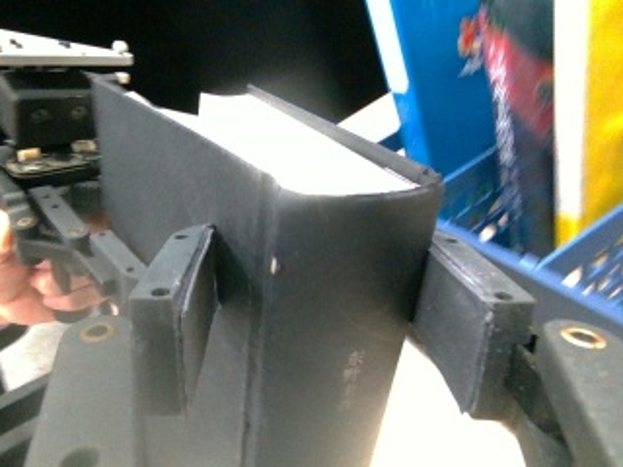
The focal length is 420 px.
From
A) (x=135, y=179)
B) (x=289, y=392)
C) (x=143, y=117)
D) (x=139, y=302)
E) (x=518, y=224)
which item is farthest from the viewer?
(x=518, y=224)

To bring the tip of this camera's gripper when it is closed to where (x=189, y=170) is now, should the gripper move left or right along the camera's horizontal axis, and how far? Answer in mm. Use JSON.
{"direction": "left", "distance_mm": 27}

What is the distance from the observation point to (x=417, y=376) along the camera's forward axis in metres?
0.266

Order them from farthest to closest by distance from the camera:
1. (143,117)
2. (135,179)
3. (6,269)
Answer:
(6,269) > (135,179) > (143,117)

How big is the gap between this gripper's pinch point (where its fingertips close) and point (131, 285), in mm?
76

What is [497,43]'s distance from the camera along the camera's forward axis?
0.732 feet

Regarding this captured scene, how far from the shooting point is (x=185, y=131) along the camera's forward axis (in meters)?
0.095

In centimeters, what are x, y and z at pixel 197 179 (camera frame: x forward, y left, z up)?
(9.6, 2.6, 1.2)

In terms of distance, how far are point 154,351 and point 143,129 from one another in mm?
91

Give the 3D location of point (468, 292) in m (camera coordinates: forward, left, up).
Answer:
(0.077, -0.027, -0.010)

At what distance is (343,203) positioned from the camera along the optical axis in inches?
2.94

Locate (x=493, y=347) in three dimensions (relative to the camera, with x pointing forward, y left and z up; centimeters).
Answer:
(7.4, -3.0, -1.9)

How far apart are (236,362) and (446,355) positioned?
44mm

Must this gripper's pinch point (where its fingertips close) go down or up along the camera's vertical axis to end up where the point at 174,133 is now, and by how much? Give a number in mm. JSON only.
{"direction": "up", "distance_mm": 33}

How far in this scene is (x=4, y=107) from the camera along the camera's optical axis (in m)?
0.184

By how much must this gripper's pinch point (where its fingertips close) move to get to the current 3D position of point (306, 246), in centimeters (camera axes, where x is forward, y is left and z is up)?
(-3.6, 0.0, 0.6)

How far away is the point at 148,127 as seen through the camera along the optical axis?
126mm

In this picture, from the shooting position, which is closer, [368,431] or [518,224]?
[368,431]

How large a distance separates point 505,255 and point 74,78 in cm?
22.2

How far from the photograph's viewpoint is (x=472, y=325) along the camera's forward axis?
0.250 feet

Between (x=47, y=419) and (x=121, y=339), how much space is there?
1.7 cm

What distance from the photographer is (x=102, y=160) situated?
19.4cm

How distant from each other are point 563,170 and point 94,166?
10.28 inches

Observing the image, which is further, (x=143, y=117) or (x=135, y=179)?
(x=135, y=179)

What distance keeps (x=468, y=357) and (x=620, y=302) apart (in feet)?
0.707

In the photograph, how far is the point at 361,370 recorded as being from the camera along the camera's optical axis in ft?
0.310

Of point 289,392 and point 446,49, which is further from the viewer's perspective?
point 446,49
